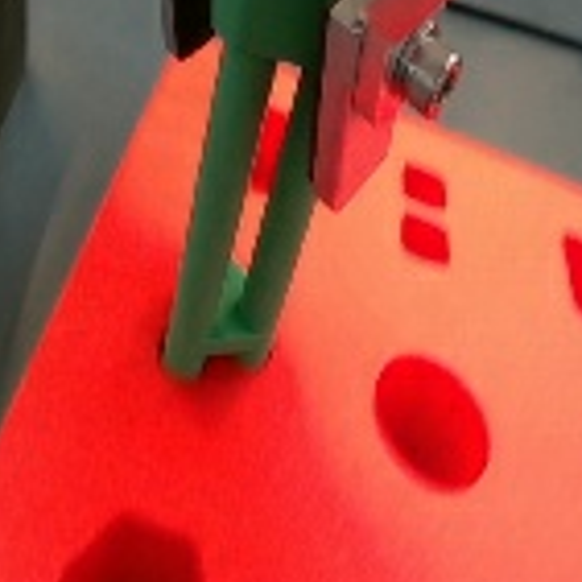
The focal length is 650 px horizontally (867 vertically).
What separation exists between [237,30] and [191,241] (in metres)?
0.05

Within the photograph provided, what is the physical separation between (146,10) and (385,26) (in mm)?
299

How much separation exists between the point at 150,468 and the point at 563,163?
1.064 ft

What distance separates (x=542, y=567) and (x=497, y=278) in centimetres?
8.5

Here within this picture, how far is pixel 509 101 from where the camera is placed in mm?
427

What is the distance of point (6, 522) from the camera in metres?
0.15

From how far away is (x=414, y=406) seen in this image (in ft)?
0.74

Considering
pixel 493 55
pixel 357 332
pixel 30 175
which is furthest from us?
pixel 493 55

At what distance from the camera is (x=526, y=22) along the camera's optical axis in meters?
0.49

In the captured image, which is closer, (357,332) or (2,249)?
(357,332)

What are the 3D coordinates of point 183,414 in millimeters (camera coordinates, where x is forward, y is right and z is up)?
(178, -30, -25)

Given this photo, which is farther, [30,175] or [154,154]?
[30,175]

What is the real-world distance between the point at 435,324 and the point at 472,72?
25.4cm

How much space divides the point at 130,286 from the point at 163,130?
0.06 metres

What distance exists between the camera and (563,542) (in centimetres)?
19.1

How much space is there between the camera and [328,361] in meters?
0.20

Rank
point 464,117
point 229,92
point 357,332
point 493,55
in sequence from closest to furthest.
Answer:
point 229,92 < point 357,332 < point 464,117 < point 493,55

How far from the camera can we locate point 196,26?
144mm

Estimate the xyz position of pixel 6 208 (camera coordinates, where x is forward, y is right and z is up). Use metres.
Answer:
(0.264, -0.121, 0.026)

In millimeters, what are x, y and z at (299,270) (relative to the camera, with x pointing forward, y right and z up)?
(219, 3, 6)

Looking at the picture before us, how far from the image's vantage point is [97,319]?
186 mm

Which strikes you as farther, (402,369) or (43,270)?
(43,270)

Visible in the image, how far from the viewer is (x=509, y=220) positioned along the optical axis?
26.6 centimetres
